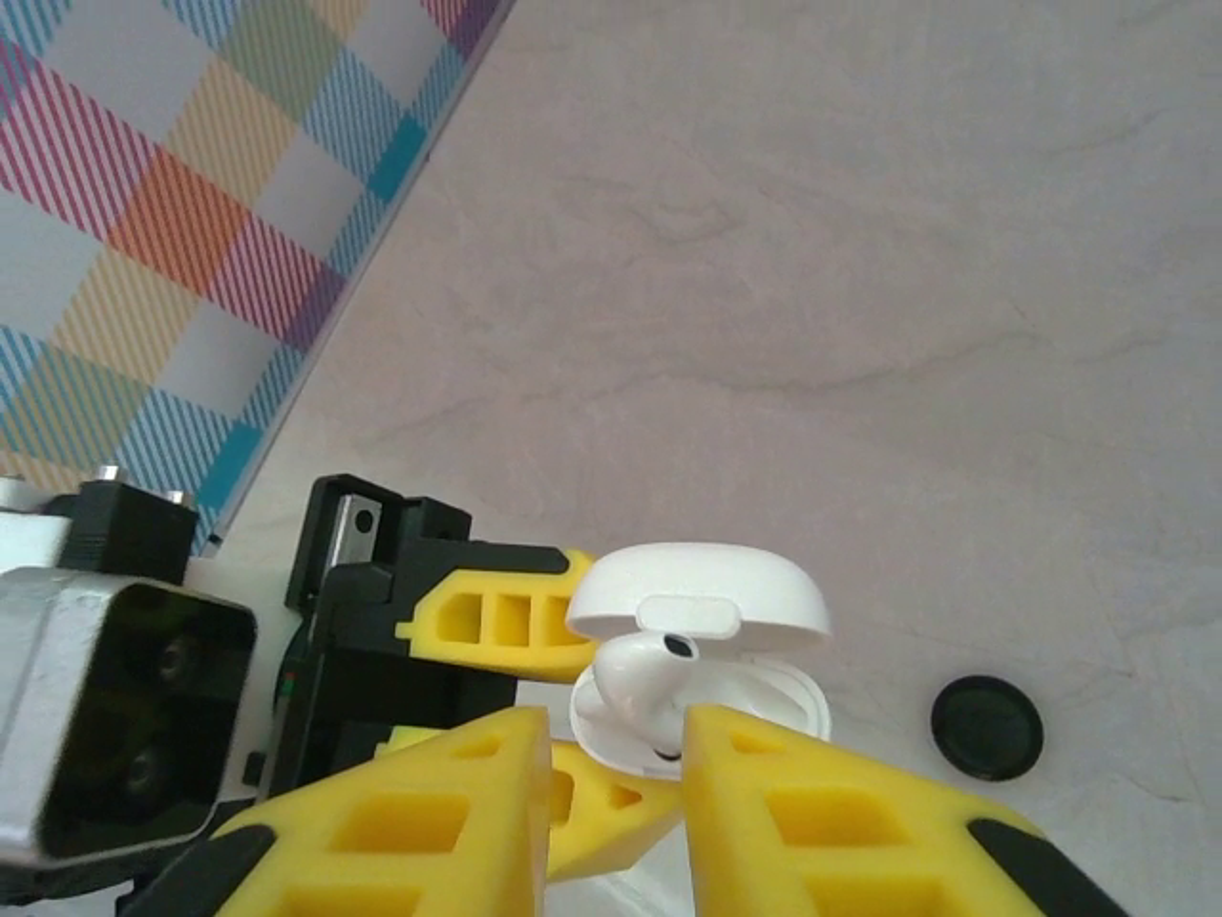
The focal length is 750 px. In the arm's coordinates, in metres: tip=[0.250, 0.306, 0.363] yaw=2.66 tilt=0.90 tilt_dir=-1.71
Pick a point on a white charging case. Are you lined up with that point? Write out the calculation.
White charging case: at (749, 606)
Where the gripper would land, going straight down: (876, 751)
Gap right in the picture ≈ 0.012 m, after correcting for the viewing angle (in raw pixels, the point is left of the landing spot)
Gap up in the picture ≈ 0.021 m
Picture right, in the arm's axes = (cos(yaw), sin(yaw)) = (cos(2.66), sin(2.66)) = (-0.886, 0.463)
Picture up, in the arm's axes = (-sin(yaw), cos(yaw)) = (-0.463, -0.886)
Move = gap right × picture right + gap up × picture up = 0.012 × (-0.886, 0.463) + 0.021 × (-0.463, -0.886) = (-0.020, -0.013) m
New position = tip + move = (0.250, 0.306) + (-0.020, -0.013) = (0.230, 0.293) m
Distance to move = √((-0.020)² + (-0.013)²) = 0.024 m
Lined up (within 0.02 m)? 0.024 ≥ 0.02, so no
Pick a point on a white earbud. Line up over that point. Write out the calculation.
White earbud: at (642, 669)
Where the gripper would land, going straight down: (876, 751)
Gap right in the picture ≈ -0.005 m
Gap up in the picture ≈ 0.012 m
Picture right, in the arm's axes = (cos(yaw), sin(yaw)) = (cos(2.66), sin(2.66)) = (-0.886, 0.463)
Picture up, in the arm's axes = (-sin(yaw), cos(yaw)) = (-0.463, -0.886)
Move = gap right × picture right + gap up × picture up = -0.005 × (-0.886, 0.463) + 0.012 × (-0.463, -0.886) = (-0.001, -0.013) m
New position = tip + move = (0.250, 0.306) + (-0.001, -0.013) = (0.249, 0.293) m
Distance to move = √((-0.001)² + (-0.013)²) = 0.013 m
Already lined up (within 0.02 m)? 0.013 < 0.02, so yes
